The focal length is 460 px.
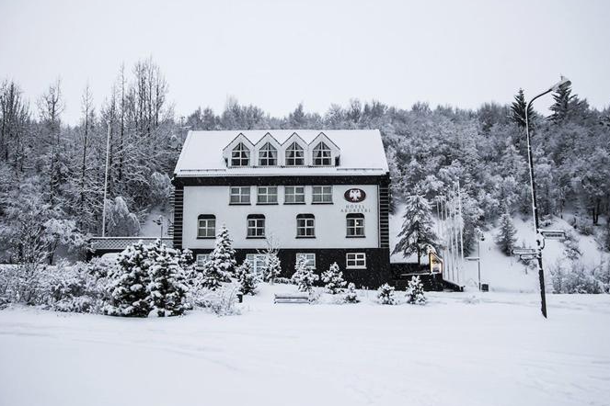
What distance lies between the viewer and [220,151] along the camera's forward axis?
115 feet

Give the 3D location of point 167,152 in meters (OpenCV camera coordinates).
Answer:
(-14.02, -5.13, 47.13)

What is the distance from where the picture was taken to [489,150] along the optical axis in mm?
57527

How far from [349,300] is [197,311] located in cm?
678

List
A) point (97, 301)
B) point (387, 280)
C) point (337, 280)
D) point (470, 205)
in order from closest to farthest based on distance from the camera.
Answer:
1. point (97, 301)
2. point (337, 280)
3. point (387, 280)
4. point (470, 205)

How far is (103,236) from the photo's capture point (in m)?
34.6

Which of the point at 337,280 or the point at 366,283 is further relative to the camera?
the point at 366,283

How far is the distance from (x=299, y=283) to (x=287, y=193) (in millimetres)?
10575

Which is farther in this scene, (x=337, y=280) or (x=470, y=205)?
(x=470, y=205)

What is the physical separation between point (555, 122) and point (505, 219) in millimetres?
29688

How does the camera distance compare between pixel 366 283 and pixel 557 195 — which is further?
pixel 557 195

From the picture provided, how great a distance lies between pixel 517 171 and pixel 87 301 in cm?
4873

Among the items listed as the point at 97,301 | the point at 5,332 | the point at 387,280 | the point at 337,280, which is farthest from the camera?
the point at 387,280

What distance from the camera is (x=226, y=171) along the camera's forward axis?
107 feet

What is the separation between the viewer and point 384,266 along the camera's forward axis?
102ft

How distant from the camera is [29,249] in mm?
16209

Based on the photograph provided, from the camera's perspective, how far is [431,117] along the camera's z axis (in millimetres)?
68743

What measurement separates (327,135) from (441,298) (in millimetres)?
16821

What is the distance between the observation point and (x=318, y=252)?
3178 centimetres

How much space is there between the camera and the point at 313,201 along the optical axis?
32.4 meters

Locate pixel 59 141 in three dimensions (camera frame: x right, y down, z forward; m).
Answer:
(-22.35, -5.57, 42.00)

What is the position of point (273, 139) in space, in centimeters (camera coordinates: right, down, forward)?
(-225, -461, 3317)

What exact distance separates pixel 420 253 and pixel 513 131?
3335 centimetres
